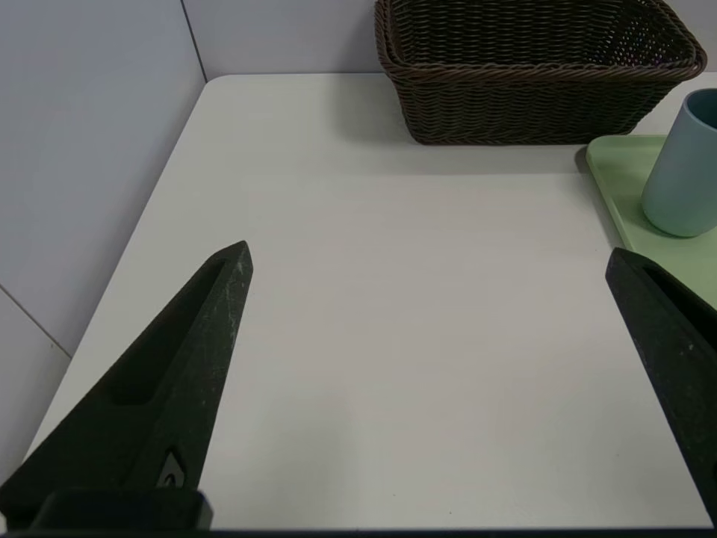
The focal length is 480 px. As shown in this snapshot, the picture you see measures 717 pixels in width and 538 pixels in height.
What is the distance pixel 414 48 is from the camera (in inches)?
22.41

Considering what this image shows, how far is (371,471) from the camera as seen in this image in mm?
289

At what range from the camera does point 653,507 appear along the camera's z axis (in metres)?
0.262

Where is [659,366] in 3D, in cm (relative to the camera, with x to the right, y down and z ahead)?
(6.5, 2.1, 9.9)

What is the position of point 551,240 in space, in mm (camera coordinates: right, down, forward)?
(167, -24, 406)

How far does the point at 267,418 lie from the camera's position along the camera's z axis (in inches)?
12.49

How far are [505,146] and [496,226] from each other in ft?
0.415

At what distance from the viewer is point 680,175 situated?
360 millimetres

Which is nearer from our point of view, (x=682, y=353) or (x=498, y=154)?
(x=682, y=353)

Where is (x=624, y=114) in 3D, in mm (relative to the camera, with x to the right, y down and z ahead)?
(260, -151, 452)

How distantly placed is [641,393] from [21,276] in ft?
1.375

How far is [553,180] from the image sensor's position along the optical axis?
45.9cm

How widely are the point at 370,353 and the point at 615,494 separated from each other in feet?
0.576

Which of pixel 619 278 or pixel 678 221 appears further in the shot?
pixel 678 221

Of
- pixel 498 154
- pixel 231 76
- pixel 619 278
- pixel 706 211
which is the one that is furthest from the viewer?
pixel 231 76

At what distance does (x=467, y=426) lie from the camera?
30.3cm

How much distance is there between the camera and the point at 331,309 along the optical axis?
37.2 centimetres

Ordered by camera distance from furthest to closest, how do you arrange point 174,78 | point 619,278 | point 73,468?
1. point 174,78
2. point 619,278
3. point 73,468

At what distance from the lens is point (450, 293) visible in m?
0.376

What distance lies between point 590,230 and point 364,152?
236 millimetres

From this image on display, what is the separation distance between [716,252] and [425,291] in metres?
0.250

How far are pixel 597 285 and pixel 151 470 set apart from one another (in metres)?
0.372

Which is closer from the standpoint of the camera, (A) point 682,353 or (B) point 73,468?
(B) point 73,468
